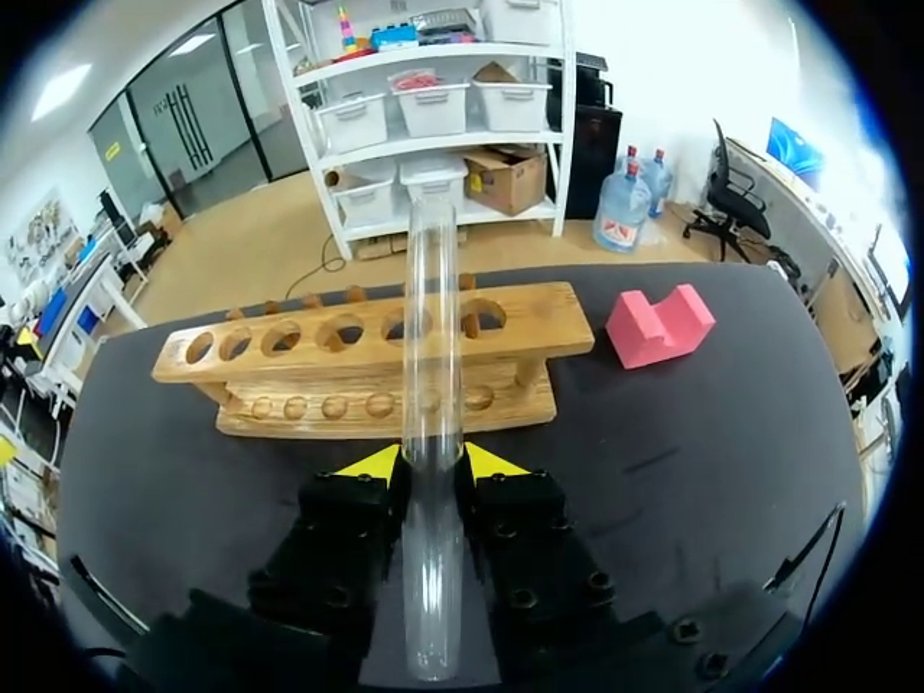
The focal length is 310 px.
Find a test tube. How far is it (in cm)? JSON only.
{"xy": [430, 537], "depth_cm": 8.3}
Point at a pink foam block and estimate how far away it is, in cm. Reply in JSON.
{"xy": [674, 325], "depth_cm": 18.5}
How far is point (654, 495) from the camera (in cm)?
13.5
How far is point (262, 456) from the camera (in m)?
0.175
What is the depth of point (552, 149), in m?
1.267
